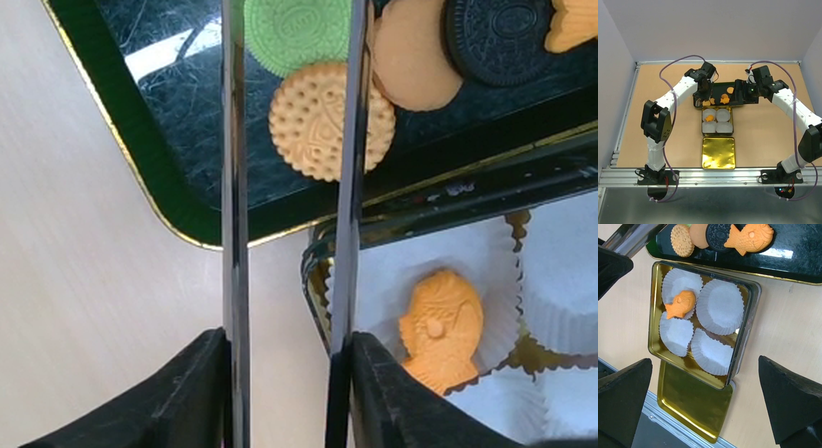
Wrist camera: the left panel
Input: How far off is the green cookie seen at (297, 13) from whoever took this picture? Round it. Spell it out.
Output: Twenty-one centimetres.
Input: how far away is the tray seen at (129, 27) from the camera in this shot
Round it. Spell it out.
Output: Twenty-three centimetres.
Input: For this image, is the camera closer to the surface at (530, 42) or not, when compared with the surface at (474, 400)?
Output: Yes.
Input: Can you estimate how far the green cookie seen at (297, 13) is from the tray seen at (129, 27)? Round it. Spell it out.
Output: Seven centimetres.
Input: The surface at (93, 226) is how far from the camera? Round it. Spell it out.
Output: Twenty-six centimetres.
Input: Assess if the surface at (372, 158) is at a larger distance from the camera than the surface at (308, 433).
Output: No.
Input: Say the depth of the surface at (317, 317). Round it. Spell it out.
Output: Twenty-one centimetres.
Input: What's the camera depth reading for the surface at (433, 275)? Round it. Spell it out.
Output: Twenty-four centimetres.
